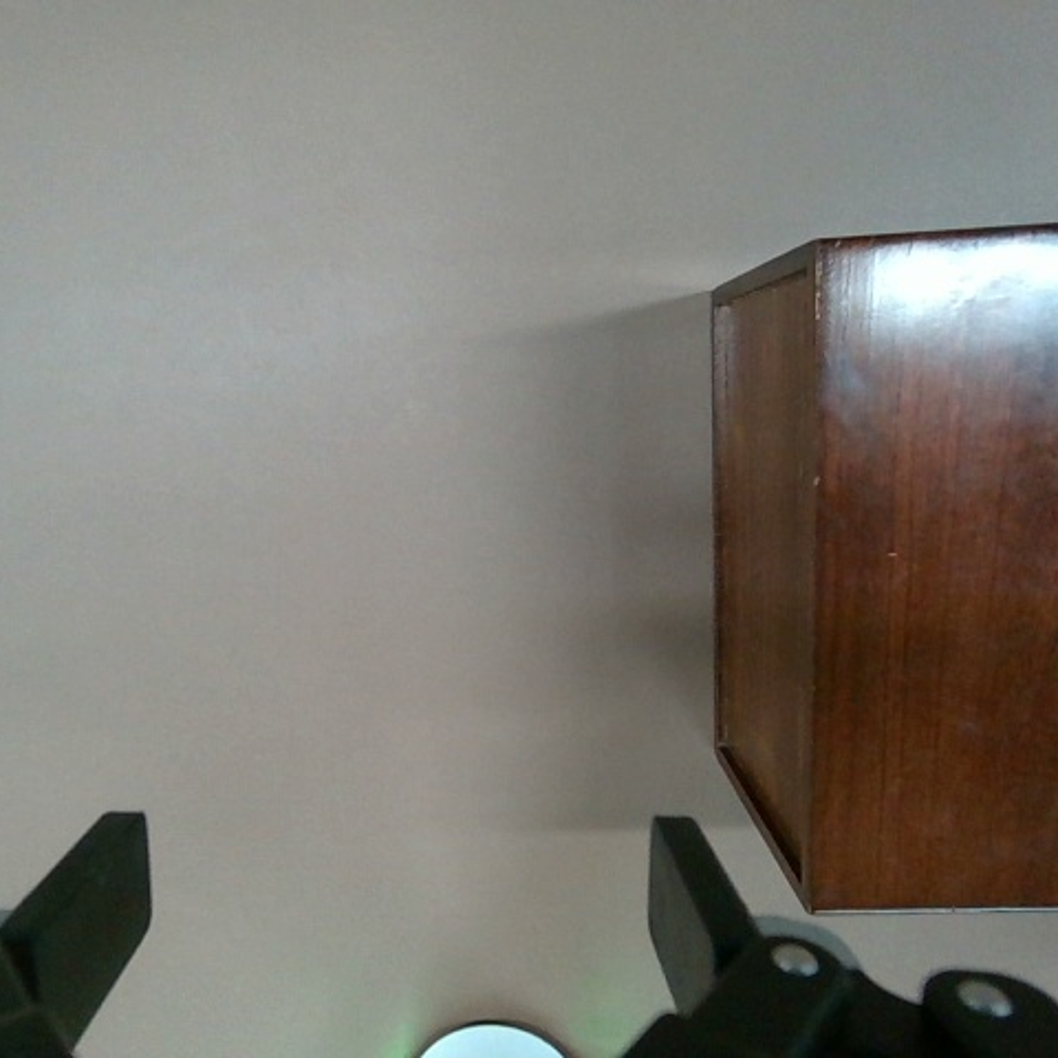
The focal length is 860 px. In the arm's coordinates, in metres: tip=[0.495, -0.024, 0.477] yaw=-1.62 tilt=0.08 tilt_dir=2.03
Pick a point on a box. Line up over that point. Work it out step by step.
Box: at (973, 549)
Spot straight below the gripper: (485, 538)
Error right in the picture ≈ 0.245 m
Error up in the picture ≈ 0.019 m
Picture right, in the arm's axes = (cos(yaw), sin(yaw)) = (cos(-1.62), sin(-1.62)) = (-0.049, -0.999)
Picture up, in the arm's axes = (-sin(yaw), cos(yaw)) = (0.999, -0.049)
Move = error right × picture right + error up × picture up = 0.245 × (-0.049, -0.999) + 0.019 × (0.999, -0.049) = (0.007, -0.246) m
Goal = tip + move = (0.495, -0.024) + (0.007, -0.246) = (0.502, -0.270) m
Length of the move = √(0.007² + (-0.246)²) = 0.246 m
Lined up already (within 0.02 m)? 0.246 ≥ 0.02, so no
